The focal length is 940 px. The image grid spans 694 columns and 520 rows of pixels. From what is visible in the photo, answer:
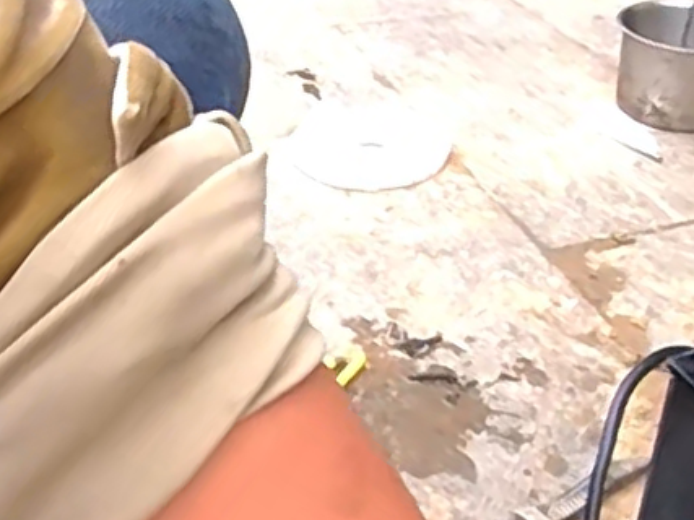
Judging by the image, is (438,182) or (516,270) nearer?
(516,270)

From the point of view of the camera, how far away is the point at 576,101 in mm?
1128

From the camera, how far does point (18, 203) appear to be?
19.3cm

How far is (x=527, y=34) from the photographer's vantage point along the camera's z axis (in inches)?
50.39

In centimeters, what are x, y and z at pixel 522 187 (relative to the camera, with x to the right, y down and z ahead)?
(18.0, -7.4, 94.6)

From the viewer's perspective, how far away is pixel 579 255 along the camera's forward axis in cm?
84.3

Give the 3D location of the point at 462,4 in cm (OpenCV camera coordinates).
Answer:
(17.5, -38.7, 139.6)

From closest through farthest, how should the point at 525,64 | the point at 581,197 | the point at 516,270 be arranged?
the point at 516,270, the point at 581,197, the point at 525,64

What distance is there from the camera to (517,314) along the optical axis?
0.768m

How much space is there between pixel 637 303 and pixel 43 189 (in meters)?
0.671

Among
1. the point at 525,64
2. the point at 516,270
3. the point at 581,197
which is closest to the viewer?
the point at 516,270

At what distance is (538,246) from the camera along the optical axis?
857 mm

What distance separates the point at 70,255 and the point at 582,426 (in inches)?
21.25

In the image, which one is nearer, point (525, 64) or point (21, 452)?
point (21, 452)

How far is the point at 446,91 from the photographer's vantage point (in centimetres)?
114.3

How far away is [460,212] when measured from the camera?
2.957 feet

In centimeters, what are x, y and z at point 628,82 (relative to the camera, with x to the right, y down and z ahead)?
(32.6, -20.7, 105.7)

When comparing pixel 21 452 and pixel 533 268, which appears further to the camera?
pixel 533 268

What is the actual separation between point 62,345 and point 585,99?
1033 millimetres

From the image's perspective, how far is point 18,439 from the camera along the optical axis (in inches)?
7.42

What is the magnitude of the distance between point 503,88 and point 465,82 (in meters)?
0.049

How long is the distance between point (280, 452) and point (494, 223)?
69.6cm

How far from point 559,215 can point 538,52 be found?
0.408 m
